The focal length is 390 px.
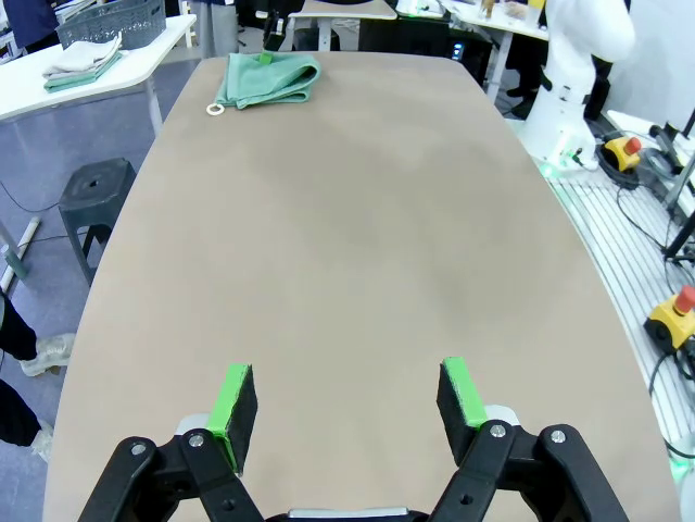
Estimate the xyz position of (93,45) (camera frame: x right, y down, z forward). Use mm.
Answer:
(-671, -600, 781)

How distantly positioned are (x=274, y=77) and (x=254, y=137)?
6.84 inches

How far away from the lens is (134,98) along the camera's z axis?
2.485m

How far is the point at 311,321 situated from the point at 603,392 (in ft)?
1.002

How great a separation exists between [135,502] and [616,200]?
0.989 meters

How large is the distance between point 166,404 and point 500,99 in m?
2.763

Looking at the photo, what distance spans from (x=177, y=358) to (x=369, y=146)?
0.391 metres

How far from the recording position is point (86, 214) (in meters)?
1.158

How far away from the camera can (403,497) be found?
0.269 metres

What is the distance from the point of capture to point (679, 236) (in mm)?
556

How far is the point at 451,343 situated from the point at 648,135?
3.441ft

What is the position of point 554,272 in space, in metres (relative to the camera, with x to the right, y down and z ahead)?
(0.248, 0.004, 0.421)

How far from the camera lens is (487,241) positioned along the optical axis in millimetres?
445

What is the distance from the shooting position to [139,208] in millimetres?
458

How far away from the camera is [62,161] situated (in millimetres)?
1998

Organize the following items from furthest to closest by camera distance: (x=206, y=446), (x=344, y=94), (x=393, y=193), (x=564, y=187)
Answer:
(x=564, y=187), (x=344, y=94), (x=393, y=193), (x=206, y=446)

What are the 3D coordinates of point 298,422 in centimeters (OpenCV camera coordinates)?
(-3.8, 12.5, 30.5)

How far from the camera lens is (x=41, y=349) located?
1105mm

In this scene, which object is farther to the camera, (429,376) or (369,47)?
(369,47)

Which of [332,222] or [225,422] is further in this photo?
[332,222]

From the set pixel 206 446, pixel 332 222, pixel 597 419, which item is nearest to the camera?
pixel 206 446

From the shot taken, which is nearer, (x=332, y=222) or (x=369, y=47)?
(x=332, y=222)

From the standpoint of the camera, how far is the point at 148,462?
3.35 inches
